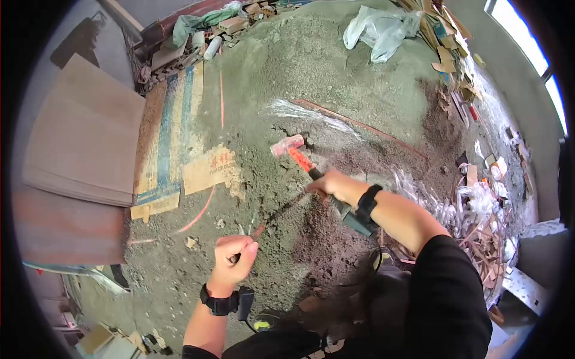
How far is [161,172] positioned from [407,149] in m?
1.183

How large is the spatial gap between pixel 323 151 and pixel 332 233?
27.8cm

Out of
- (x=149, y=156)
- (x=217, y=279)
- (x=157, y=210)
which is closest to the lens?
(x=217, y=279)

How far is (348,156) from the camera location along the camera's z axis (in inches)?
24.54

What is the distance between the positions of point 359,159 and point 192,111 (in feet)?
2.857

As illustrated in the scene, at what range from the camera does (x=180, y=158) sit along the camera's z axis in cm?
77.9

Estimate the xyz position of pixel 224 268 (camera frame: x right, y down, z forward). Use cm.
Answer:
(-9.9, 12.7, 23.7)

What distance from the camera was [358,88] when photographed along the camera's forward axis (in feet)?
2.248

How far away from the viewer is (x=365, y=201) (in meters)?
0.339

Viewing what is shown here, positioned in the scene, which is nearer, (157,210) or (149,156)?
(157,210)

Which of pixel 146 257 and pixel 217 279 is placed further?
pixel 146 257

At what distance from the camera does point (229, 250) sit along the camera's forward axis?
0.241m

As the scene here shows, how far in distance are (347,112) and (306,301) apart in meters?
0.762

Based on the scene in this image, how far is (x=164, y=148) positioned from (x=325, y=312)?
1.094m

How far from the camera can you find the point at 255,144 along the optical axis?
2.301 feet

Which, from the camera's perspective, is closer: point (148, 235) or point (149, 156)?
point (148, 235)

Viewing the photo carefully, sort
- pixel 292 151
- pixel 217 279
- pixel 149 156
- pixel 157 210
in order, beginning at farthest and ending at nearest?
1. pixel 149 156
2. pixel 157 210
3. pixel 292 151
4. pixel 217 279

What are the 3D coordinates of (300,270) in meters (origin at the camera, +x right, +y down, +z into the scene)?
(0.031, 0.302, 0.579)

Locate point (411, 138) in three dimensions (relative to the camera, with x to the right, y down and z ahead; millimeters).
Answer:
(533, -192, 671)

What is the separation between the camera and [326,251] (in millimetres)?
570

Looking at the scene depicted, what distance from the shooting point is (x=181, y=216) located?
0.705 metres

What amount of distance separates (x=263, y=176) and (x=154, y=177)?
652 millimetres

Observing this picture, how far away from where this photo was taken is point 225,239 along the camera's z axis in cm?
24.9
